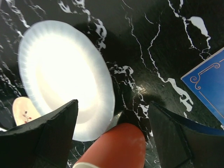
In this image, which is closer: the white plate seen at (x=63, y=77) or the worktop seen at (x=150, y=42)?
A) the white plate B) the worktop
B)
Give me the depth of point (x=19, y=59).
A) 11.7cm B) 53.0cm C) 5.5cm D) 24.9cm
D)
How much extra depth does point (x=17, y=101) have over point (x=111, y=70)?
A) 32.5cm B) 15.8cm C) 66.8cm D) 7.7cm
B)
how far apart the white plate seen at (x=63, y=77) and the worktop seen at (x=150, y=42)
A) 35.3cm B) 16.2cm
B)
